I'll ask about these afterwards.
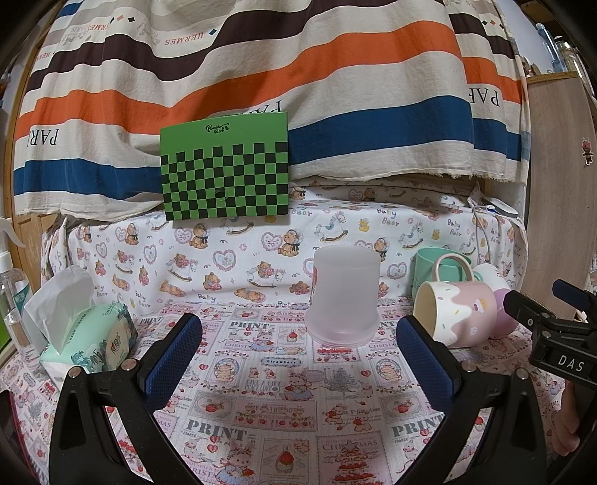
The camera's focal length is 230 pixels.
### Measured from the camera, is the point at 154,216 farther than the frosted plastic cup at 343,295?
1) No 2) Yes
2

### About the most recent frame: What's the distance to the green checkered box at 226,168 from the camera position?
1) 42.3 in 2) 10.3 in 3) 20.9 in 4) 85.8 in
2

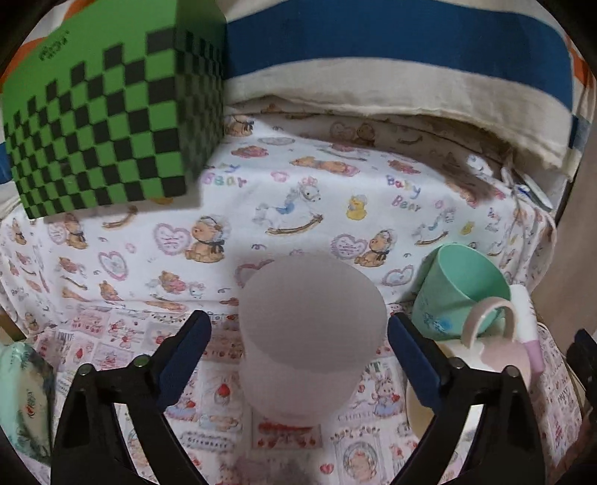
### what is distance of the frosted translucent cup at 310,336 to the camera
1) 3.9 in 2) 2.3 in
1

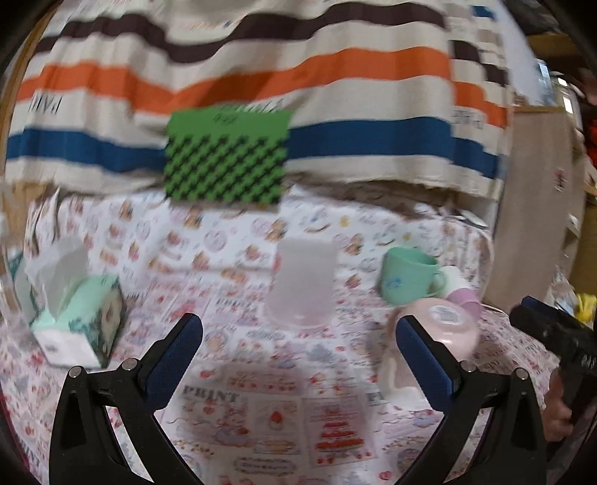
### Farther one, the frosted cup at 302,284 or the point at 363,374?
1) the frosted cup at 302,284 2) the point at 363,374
1

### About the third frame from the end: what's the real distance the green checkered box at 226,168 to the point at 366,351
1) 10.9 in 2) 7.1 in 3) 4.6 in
1

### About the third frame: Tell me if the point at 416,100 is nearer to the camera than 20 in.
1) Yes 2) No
1

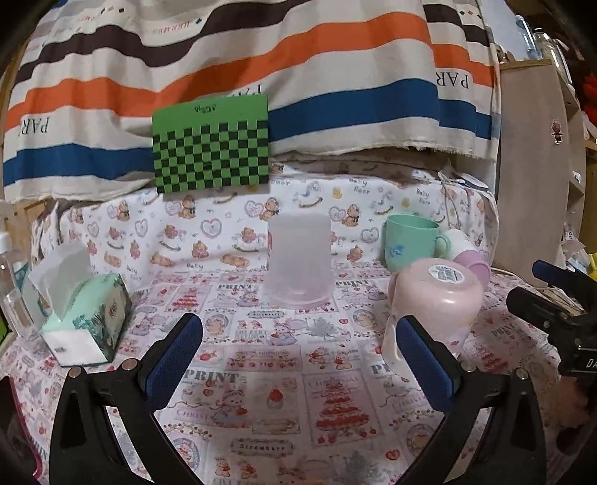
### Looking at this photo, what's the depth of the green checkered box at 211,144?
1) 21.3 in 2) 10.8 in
2

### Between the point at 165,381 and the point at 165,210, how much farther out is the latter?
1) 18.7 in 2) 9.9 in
2

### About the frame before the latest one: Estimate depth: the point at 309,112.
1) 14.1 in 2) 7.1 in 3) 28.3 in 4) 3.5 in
1

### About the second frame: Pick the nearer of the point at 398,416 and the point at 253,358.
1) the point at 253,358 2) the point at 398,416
1

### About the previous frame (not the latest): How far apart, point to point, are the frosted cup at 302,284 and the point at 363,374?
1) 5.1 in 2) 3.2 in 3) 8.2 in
1

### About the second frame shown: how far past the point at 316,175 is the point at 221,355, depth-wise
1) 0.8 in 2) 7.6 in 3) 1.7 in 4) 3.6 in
3

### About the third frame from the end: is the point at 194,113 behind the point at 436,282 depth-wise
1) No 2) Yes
1

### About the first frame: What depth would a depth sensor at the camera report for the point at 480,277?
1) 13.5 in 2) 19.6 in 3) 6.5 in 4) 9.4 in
4

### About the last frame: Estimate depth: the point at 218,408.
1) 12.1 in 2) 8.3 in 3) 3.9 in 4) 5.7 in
4

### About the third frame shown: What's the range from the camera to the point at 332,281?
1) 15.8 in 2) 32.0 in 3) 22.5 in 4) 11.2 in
4

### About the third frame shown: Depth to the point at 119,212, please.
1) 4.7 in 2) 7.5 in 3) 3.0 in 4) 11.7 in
4

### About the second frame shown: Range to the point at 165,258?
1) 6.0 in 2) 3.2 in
1

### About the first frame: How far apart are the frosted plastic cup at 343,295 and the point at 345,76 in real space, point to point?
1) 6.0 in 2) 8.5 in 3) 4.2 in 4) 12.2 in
4

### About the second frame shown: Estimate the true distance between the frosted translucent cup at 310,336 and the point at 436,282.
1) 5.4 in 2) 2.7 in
1

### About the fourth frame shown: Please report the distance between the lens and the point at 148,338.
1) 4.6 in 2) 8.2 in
2

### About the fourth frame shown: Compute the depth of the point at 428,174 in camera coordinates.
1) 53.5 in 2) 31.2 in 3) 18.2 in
3

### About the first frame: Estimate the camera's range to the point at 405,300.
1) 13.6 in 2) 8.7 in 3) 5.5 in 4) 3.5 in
1

